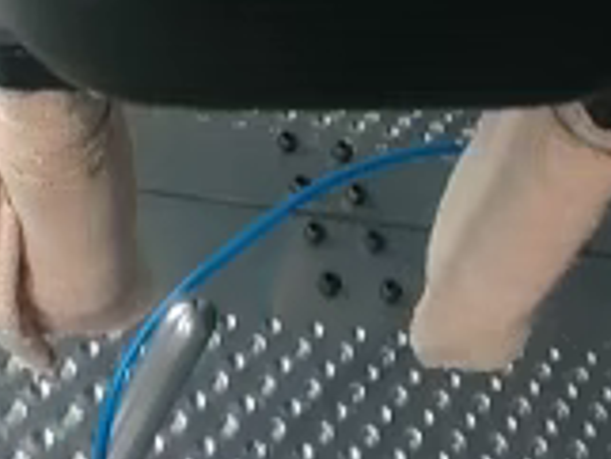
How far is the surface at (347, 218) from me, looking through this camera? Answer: 54.3cm
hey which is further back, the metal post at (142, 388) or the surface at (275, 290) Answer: The surface at (275, 290)
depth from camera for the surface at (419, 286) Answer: 53.1cm
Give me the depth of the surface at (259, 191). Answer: 53.1cm
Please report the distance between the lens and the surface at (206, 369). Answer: 44.5cm
